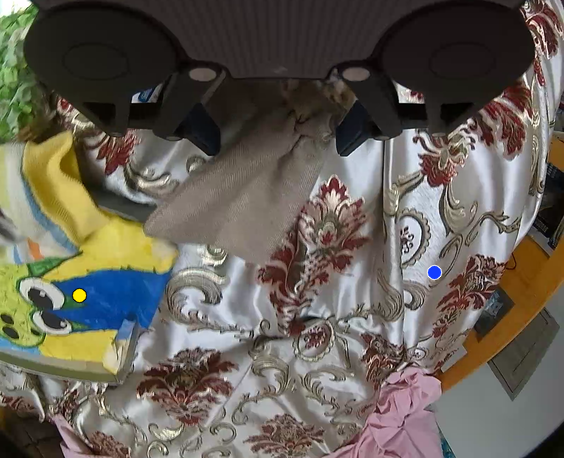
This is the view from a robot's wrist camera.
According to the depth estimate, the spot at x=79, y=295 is 194 millimetres from the camera.
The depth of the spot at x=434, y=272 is 253 millimetres.
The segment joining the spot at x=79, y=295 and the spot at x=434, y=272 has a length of 379 millimetres.
